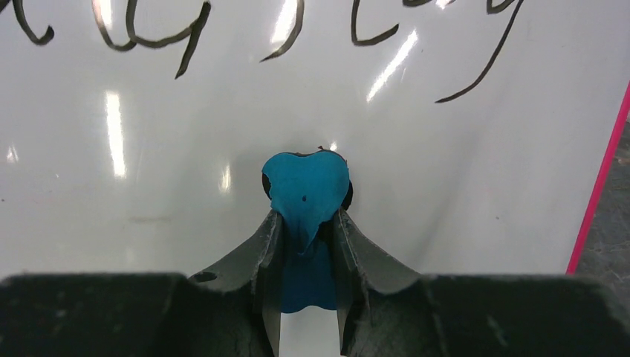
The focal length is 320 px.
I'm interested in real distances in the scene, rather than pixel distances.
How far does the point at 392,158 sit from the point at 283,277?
0.07 m

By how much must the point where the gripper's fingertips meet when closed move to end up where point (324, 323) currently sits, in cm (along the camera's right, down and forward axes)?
(0.7, 6.1, 2.4)

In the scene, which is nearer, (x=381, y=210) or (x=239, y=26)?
(x=239, y=26)

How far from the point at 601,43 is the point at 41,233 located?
0.27 meters

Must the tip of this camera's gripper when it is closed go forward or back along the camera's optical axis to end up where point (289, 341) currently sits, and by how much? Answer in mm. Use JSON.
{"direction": "forward", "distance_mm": 25}

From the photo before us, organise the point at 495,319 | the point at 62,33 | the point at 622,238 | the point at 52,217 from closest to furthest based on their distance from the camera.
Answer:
1. the point at 495,319
2. the point at 62,33
3. the point at 52,217
4. the point at 622,238

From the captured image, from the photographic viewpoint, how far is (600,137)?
0.15 m

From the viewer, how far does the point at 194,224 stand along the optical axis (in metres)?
0.15

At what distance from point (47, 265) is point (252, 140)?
0.12 meters

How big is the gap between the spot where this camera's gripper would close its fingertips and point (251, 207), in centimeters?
2.8

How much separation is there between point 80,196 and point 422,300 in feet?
0.53

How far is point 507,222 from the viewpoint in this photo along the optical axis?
0.16 metres

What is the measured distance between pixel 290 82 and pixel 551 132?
12.1 cm

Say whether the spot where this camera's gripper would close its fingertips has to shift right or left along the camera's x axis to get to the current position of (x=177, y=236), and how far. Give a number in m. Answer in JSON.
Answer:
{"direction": "left", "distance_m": 0.064}

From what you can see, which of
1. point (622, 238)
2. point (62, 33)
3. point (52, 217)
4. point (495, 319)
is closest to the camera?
point (495, 319)

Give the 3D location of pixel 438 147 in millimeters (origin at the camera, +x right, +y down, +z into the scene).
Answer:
(57, -15, 146)

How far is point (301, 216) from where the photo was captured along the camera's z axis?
0.13m

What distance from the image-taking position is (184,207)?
0.15 m

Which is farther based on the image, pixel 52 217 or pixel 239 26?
pixel 52 217

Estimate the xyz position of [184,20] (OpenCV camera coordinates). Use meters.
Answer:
(-0.051, -0.063, 0.127)

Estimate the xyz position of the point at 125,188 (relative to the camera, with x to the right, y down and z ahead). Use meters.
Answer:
(-0.086, 0.004, 0.146)

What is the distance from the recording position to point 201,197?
14.9 cm

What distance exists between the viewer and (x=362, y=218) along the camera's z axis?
0.510 ft

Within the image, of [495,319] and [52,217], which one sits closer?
[495,319]

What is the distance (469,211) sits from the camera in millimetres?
156

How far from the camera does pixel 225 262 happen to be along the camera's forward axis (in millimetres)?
86
